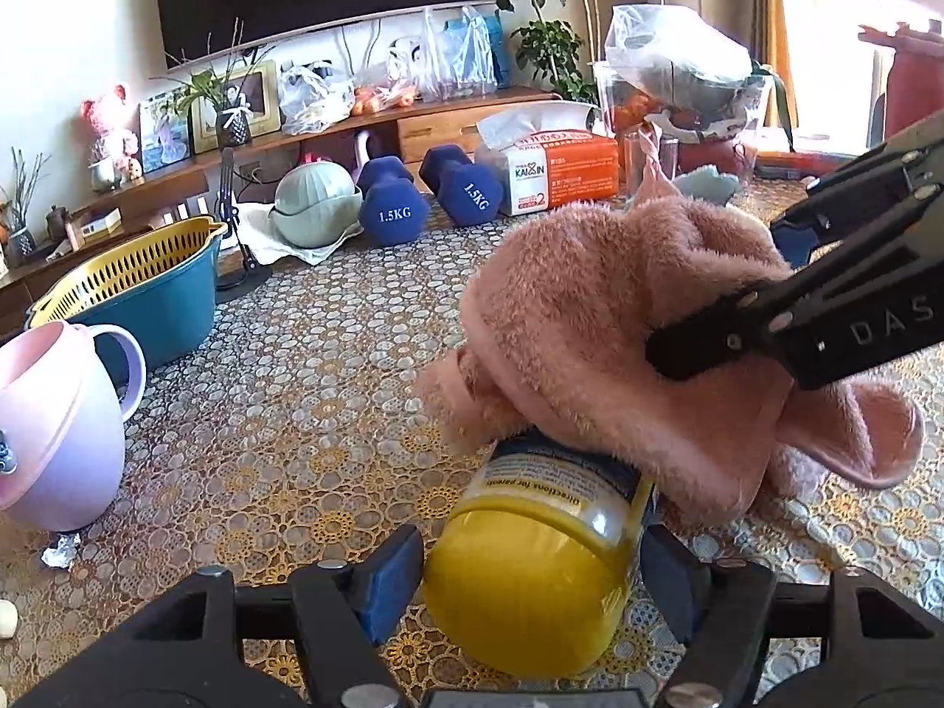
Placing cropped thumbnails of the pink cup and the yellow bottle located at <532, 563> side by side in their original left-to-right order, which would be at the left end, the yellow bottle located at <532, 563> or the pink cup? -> the pink cup
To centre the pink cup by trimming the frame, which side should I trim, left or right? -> right
